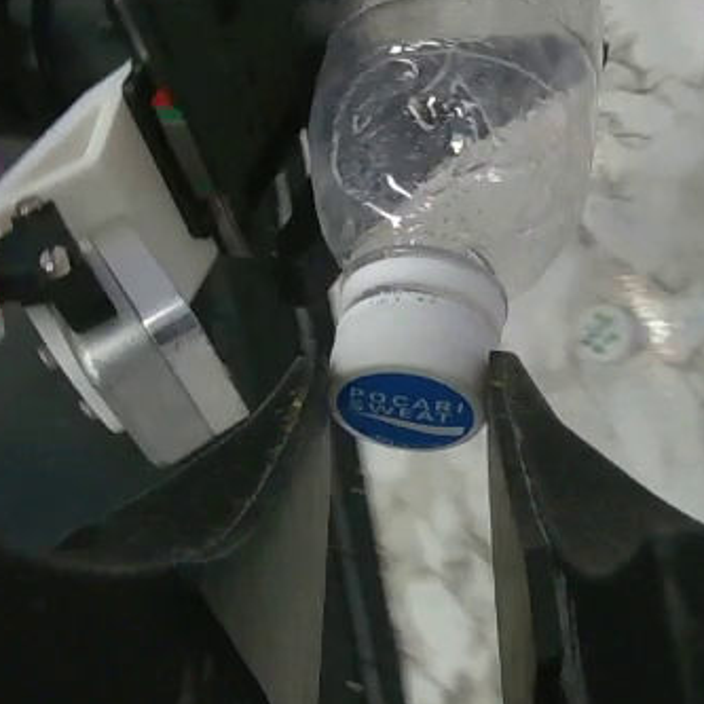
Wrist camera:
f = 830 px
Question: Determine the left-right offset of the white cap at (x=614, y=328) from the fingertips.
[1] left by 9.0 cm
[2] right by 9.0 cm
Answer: 2

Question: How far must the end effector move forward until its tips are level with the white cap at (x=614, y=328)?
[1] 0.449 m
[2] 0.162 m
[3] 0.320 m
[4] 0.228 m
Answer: 2

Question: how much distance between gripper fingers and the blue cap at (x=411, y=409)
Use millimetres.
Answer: 11 mm.

